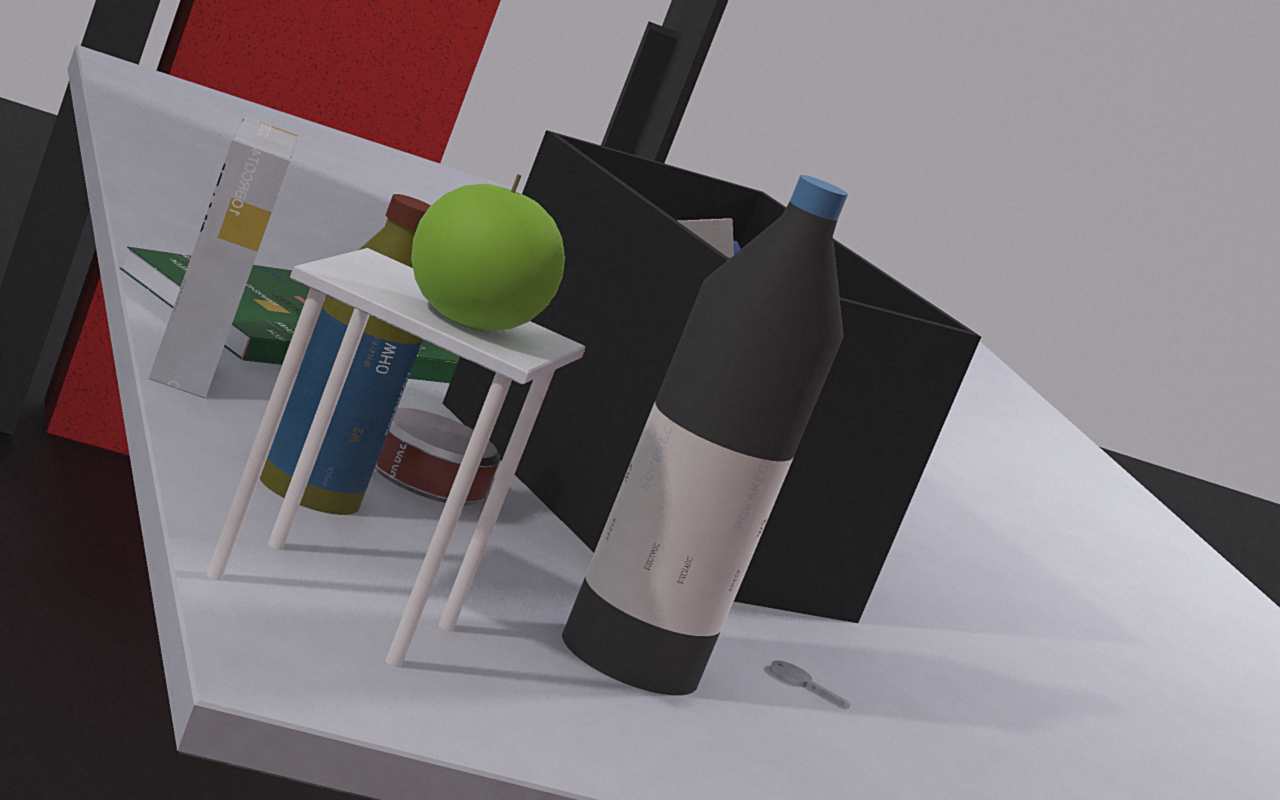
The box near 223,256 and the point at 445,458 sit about 0.20 metres from each other.
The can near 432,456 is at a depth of 1.74 metres.
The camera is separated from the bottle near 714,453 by 1.53 metres.
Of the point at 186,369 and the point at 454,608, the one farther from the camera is the point at 186,369.
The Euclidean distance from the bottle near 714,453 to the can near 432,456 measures 0.28 metres.
